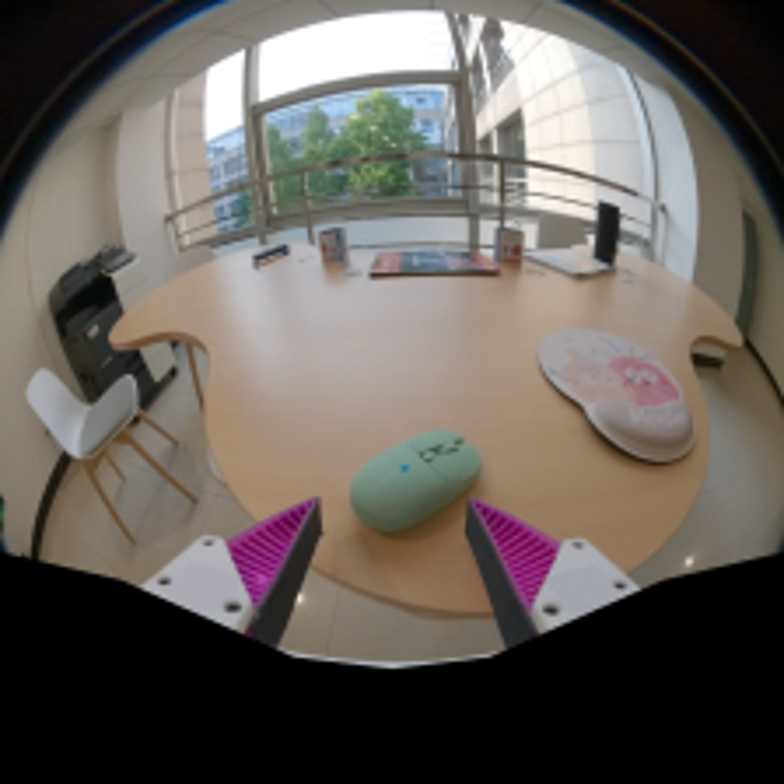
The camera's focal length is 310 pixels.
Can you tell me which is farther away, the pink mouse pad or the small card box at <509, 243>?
the small card box

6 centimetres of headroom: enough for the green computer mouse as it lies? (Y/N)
Y

